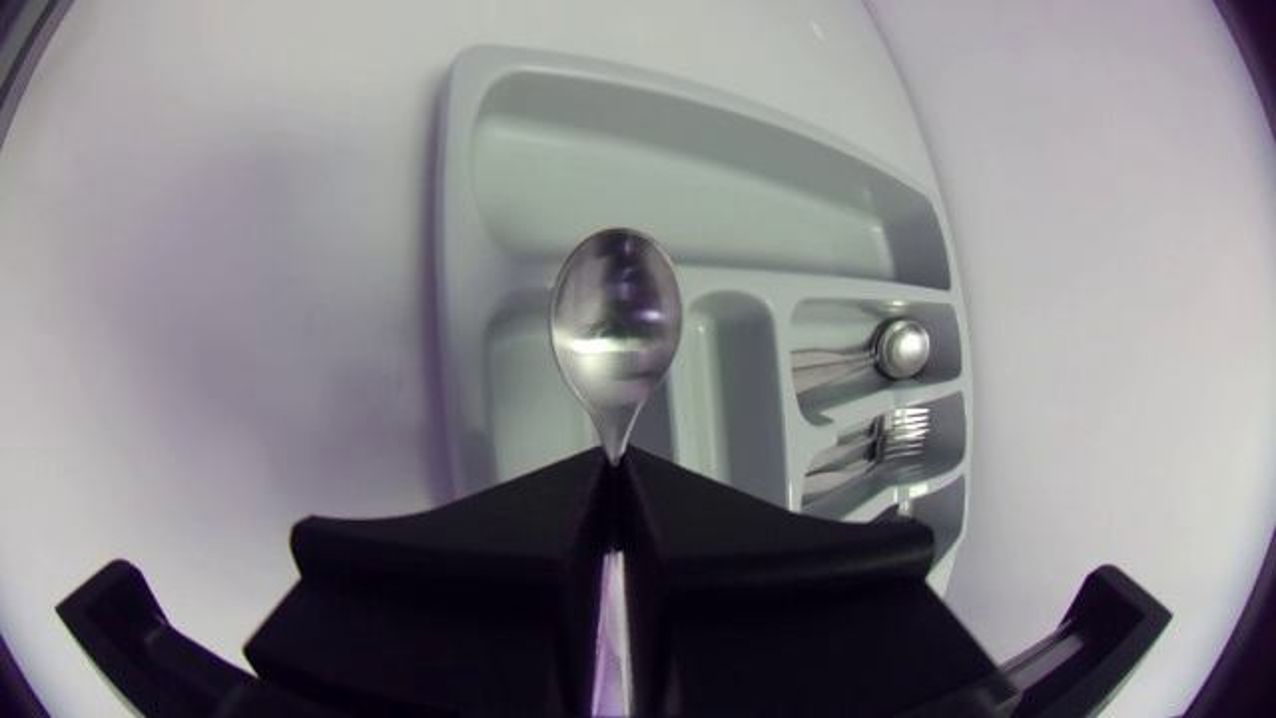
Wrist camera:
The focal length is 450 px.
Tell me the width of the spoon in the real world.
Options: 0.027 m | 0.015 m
0.027 m
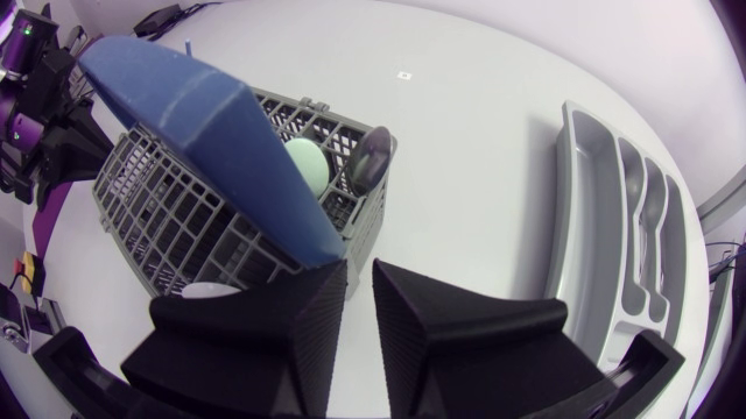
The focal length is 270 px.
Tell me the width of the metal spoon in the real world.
0.017 m.
